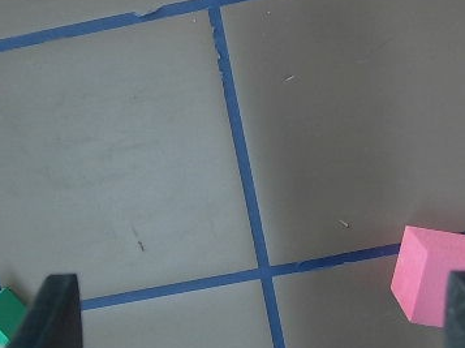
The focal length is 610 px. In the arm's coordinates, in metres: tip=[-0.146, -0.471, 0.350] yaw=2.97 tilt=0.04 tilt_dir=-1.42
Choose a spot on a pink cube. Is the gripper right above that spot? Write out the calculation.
Pink cube: at (430, 253)
Where the gripper would land: (247, 109)
Offset right in the picture: about 0.137 m
Offset up in the picture: about -0.103 m
Picture right, in the arm's axes = (cos(yaw), sin(yaw)) = (cos(2.97), sin(2.97)) = (-0.985, 0.171)
Picture up, in the arm's axes = (-sin(yaw), cos(yaw)) = (-0.171, -0.985)
Move = offset right * picture right + offset up * picture up = 0.137 * (-0.985, 0.171) + (-0.103) * (-0.171, -0.985) = (-0.117, 0.125) m
Target = tip + move = (-0.146, -0.471) + (-0.117, 0.125) = (-0.263, -0.346) m
Distance to move = sqrt((-0.117)^2 + 0.125^2) = 0.171 m
Lined up (within 0.02 m)? 0.171 >= 0.02, so no
